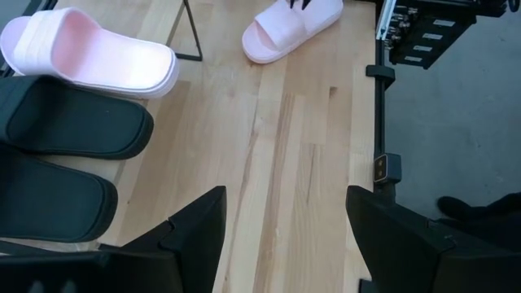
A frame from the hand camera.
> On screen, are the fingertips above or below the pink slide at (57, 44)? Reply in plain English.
In the image, the fingertips are below the pink slide at (57, 44).
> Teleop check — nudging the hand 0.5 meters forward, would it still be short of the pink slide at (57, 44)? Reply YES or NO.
NO
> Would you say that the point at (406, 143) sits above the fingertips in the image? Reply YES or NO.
YES.
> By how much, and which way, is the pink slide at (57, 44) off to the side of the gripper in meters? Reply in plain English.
The lateral shift required before the jaws line up with the pink slide at (57, 44) is 0.266 meters left.
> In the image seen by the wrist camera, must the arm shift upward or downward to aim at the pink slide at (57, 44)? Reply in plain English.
To point right at the pink slide at (57, 44), the image-frame shift for the gripper is up.
